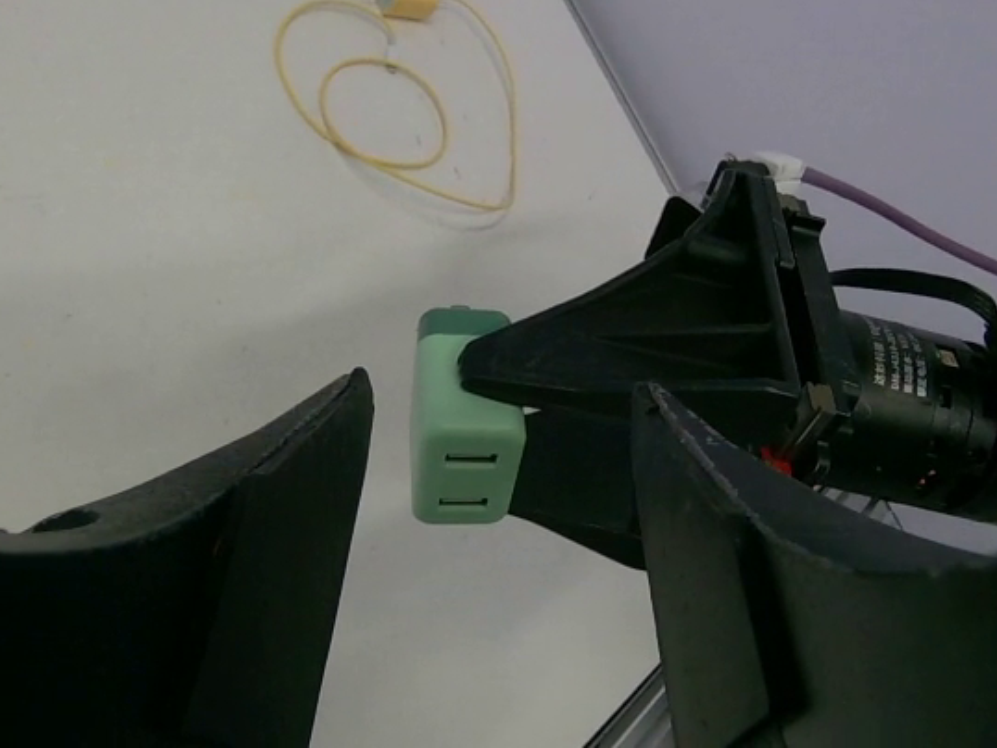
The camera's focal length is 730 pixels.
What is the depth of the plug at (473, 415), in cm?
18.1
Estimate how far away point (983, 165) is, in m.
0.622
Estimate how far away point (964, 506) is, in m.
0.218
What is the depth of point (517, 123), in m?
0.625
